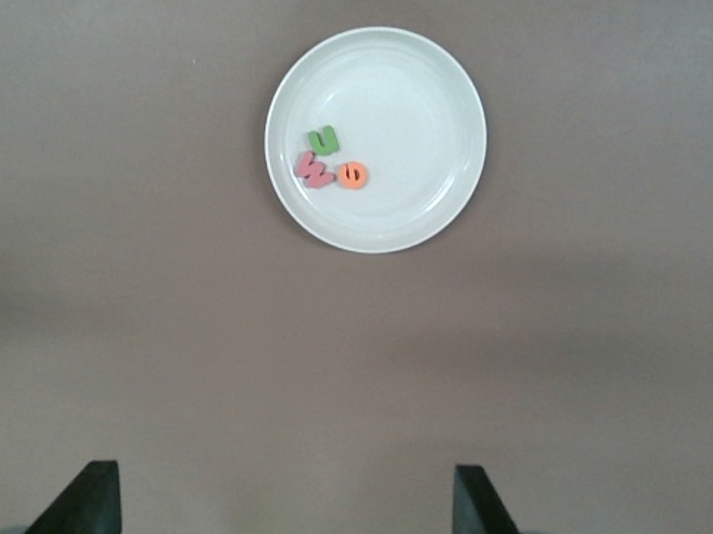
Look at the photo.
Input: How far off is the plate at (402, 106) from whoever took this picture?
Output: Approximately 51.7 centimetres.
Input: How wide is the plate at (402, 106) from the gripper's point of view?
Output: Approximately 19.7 centimetres.
